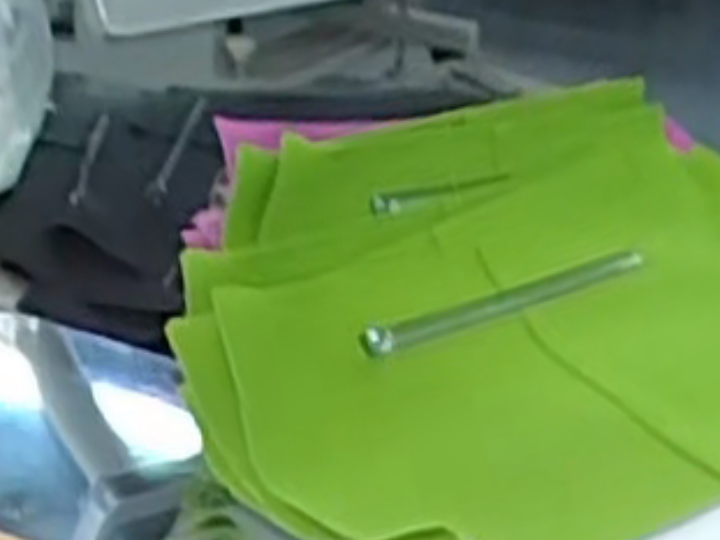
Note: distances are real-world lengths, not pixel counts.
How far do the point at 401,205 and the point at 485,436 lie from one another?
0.393 feet

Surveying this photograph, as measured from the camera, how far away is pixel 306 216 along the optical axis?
25.35 inches

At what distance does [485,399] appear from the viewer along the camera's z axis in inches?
24.60

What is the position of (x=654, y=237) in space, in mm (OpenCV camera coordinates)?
(129, -14, 709)

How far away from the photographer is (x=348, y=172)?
0.66m

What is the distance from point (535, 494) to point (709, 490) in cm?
7.5

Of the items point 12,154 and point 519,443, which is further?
point 12,154

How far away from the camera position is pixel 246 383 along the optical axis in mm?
582

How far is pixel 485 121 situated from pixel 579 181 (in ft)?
0.18

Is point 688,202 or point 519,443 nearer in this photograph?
point 519,443

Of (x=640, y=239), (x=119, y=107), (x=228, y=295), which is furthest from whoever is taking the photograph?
(x=119, y=107)

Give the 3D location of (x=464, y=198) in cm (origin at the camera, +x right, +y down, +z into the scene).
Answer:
(4.6, -3.2, 71.3)

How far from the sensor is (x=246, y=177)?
63.1cm

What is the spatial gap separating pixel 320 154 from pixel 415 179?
6.7 cm

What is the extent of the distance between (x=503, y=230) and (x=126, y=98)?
8.89 inches

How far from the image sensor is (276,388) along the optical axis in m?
0.59

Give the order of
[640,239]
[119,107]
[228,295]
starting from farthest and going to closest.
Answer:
[119,107] → [640,239] → [228,295]

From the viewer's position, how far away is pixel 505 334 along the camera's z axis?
2.140 ft

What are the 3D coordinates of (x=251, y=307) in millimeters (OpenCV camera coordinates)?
(-40, 14, 602)

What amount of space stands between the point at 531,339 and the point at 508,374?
25mm

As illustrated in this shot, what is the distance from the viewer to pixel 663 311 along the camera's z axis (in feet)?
2.24

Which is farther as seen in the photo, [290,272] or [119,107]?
[119,107]

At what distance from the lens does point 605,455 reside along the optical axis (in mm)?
632
